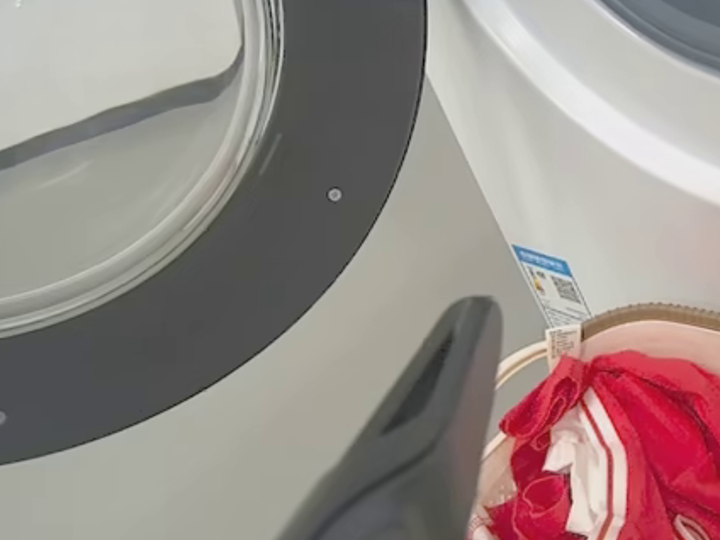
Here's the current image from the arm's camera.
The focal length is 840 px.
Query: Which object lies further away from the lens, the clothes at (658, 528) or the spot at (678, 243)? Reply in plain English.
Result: That's the spot at (678, 243).
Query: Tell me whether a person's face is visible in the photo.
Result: No, there is no person's face in view.
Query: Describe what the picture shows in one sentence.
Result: A dark gripper finger reaches up in front of a grey machine with a round door, beside a white machine and a basket of laundry.
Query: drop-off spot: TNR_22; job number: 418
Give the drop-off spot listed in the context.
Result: The drop-off spot is TNR_22.
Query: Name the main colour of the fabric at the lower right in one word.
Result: Red
